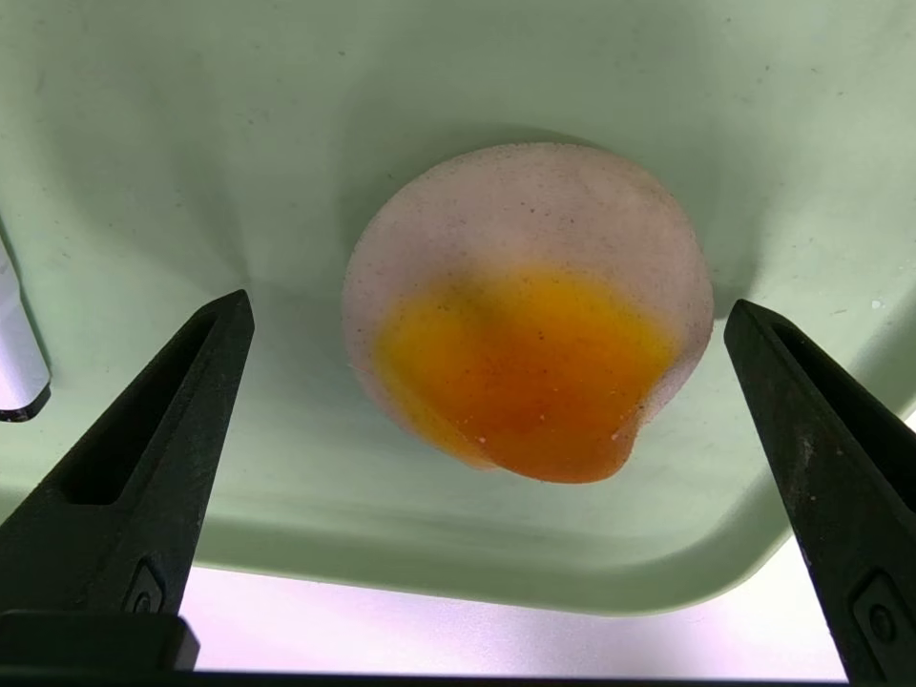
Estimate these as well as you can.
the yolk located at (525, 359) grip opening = 0.04 m
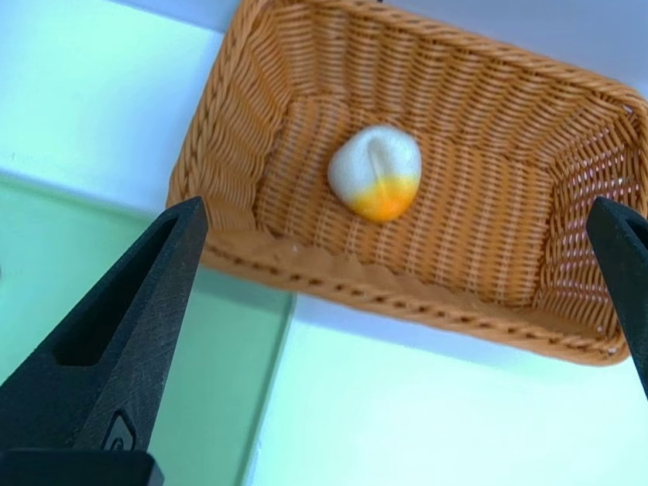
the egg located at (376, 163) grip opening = 0.07 m
